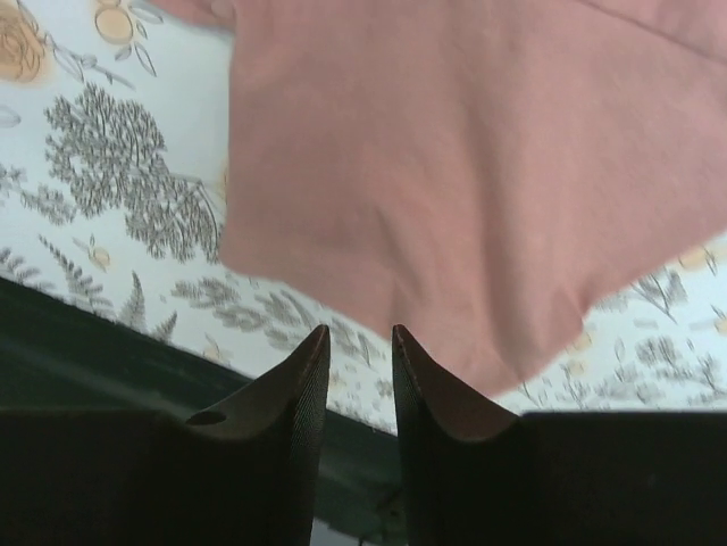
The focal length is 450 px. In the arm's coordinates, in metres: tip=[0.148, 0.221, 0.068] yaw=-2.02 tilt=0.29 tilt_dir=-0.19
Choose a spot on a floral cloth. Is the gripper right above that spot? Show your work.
Floral cloth: at (115, 88)
Spot straight below the gripper: (371, 251)
Offset right in the picture ≈ -0.094 m
Offset up in the picture ≈ 0.067 m
Picture right, in the arm's axes = (cos(yaw), sin(yaw)) = (cos(-2.02), sin(-2.02)) = (-0.434, -0.901)
Picture up, in the arm's axes = (-sin(yaw), cos(yaw)) = (0.901, -0.434)
Move = offset right × picture right + offset up × picture up = -0.094 × (-0.434, -0.901) + 0.067 × (0.901, -0.434) = (0.101, 0.056) m
Goal = tip + move = (0.148, 0.221) + (0.101, 0.056) = (0.249, 0.277) m
Distance to move = √(0.101² + 0.056²) = 0.115 m
Lined up (within 0.02 m)? 0.115 ≥ 0.02, so no
